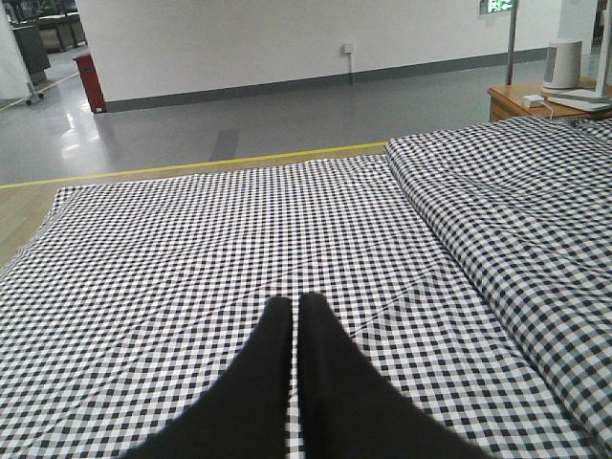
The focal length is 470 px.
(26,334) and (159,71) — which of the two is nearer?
(26,334)

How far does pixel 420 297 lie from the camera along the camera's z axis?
810 millimetres

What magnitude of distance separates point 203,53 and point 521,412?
167.00 inches

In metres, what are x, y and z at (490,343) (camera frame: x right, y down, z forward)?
(0.284, 0.196, 0.697)

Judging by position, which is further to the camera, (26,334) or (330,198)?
(330,198)

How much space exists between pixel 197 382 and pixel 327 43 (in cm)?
405.9

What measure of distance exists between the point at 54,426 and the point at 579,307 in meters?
0.72

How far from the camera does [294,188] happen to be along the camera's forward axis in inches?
50.83

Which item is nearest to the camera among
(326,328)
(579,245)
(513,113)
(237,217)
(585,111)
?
(326,328)

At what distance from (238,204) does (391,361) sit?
662mm

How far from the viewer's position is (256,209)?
1194 mm

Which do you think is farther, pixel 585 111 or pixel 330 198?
pixel 585 111

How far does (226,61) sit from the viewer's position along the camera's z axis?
436.4cm

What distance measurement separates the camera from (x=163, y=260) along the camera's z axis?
101.5cm

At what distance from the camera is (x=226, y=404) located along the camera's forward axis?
0.07m

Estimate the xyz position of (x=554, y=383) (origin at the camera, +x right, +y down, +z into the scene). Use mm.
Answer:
(321, 216, 592)

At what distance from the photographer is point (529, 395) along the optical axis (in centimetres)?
61.1

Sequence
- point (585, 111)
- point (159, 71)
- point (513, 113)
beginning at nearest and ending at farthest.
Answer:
point (585, 111)
point (513, 113)
point (159, 71)

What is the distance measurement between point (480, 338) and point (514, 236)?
208 millimetres

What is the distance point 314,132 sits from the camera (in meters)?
3.32

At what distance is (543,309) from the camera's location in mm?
653

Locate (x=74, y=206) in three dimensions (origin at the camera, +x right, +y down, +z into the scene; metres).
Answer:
(-0.619, -0.010, 1.335)

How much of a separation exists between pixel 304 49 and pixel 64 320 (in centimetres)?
389.2
